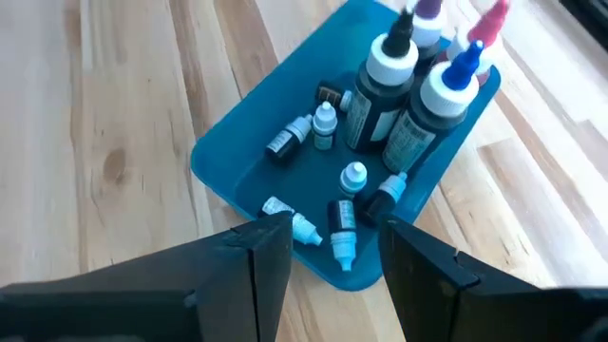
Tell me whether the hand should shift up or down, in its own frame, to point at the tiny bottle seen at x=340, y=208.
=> down
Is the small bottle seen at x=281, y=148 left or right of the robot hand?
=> left
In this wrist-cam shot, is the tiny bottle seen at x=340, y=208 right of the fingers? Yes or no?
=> yes
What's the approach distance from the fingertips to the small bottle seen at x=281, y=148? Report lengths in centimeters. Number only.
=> 13
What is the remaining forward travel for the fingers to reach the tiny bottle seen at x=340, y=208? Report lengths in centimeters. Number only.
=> 10
